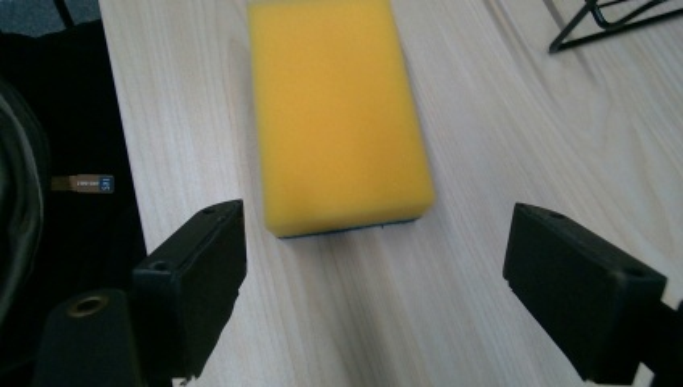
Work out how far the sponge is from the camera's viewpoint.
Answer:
~150 millimeters.
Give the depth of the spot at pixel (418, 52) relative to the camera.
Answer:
~200 millimeters.
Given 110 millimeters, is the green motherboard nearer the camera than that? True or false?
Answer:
I'd need a view that shows the green motherboard, and this one doesn't.
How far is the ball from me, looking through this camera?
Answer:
I don't see a ball.
